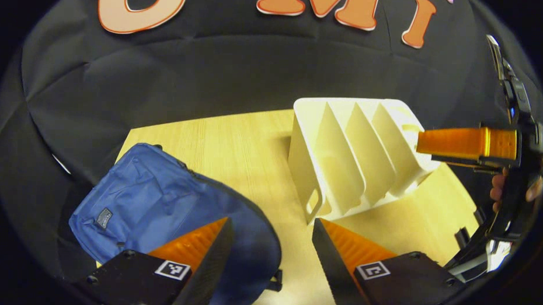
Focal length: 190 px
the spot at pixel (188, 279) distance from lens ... 6.3 centimetres
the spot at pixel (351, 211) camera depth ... 41.7 centimetres
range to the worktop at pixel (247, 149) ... 55.3 centimetres
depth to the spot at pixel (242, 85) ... 55.9 centimetres
